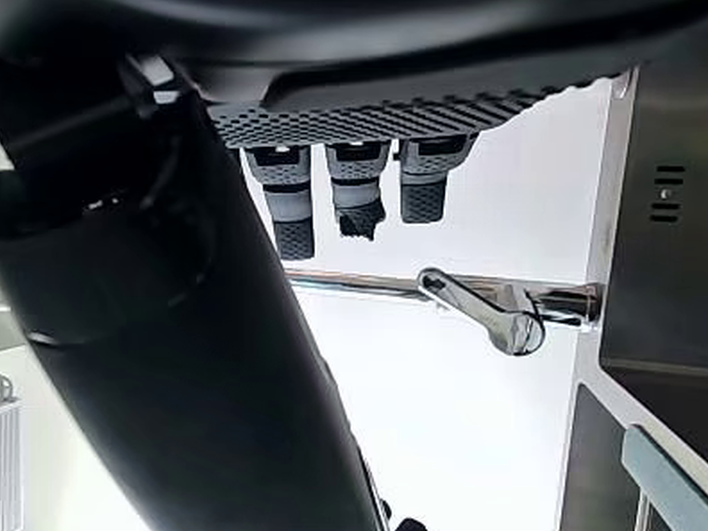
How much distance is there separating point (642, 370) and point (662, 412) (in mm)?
112

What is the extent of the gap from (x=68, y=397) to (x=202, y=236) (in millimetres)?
27

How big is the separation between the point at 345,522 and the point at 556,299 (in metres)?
0.44

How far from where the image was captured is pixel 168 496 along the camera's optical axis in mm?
68

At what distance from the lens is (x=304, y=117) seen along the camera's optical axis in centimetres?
8.2

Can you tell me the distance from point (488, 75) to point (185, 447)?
0.06 m

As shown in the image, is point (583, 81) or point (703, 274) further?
point (703, 274)

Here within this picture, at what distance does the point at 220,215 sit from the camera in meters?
0.06

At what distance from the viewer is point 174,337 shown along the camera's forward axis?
59 mm

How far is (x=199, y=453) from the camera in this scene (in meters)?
0.07

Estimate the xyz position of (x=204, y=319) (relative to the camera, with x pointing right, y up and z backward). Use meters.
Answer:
(-0.017, -0.006, -0.060)

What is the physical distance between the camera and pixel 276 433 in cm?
6.8

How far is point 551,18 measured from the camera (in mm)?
52

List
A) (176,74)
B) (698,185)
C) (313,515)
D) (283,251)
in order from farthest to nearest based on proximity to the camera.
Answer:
(698,185) → (283,251) → (313,515) → (176,74)

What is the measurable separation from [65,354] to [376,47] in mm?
47

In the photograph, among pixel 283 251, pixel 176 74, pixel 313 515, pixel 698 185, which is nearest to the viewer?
pixel 176 74

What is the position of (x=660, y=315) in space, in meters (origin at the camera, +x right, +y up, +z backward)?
(0.235, -0.039, -0.457)

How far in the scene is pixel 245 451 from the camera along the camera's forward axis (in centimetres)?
6.8

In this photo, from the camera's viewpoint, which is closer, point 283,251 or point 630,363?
point 283,251

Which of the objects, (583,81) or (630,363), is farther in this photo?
(630,363)

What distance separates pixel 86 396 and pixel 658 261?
0.47 m

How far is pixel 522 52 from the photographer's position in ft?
0.18

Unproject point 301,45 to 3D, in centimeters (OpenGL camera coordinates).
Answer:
(-0.5, 2.1, -5.1)
